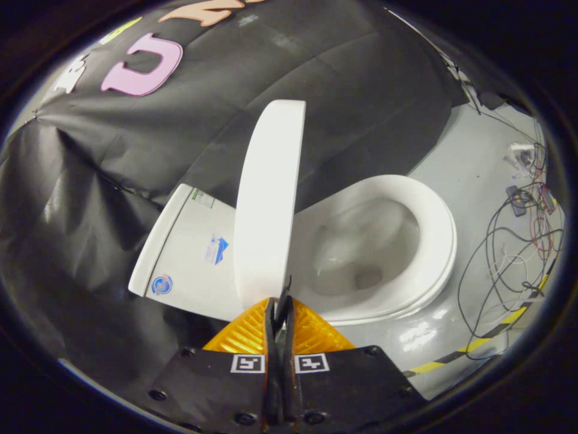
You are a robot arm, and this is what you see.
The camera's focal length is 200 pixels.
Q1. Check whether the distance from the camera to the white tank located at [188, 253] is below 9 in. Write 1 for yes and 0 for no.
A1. 0

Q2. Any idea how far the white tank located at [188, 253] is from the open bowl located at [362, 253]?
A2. 16.8 in

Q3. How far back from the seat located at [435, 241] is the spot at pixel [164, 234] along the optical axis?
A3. 6.5 in

